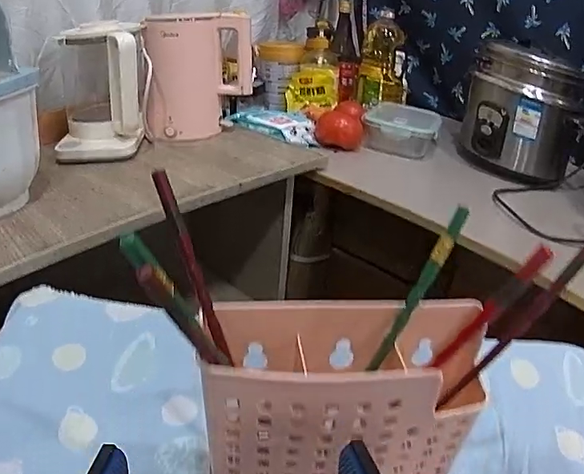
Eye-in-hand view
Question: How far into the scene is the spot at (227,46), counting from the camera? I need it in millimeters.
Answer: 863

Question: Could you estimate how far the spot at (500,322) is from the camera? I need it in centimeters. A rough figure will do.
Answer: 78

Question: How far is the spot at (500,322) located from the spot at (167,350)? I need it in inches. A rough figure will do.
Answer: 23

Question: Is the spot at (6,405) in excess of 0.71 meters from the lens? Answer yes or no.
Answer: No

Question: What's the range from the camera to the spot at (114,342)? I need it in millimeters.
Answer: 452

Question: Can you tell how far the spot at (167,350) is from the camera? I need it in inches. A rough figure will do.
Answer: 18

